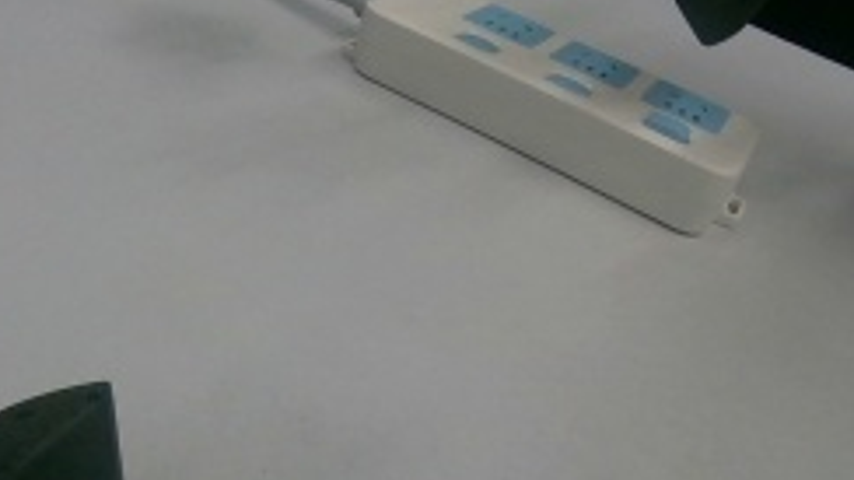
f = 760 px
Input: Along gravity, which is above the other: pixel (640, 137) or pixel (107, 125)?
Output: pixel (640, 137)
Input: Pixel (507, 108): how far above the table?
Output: roughly 1.5 centimeters
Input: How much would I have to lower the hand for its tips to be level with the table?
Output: roughly 6.3 centimeters
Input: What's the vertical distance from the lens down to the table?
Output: roughly 14.3 centimeters
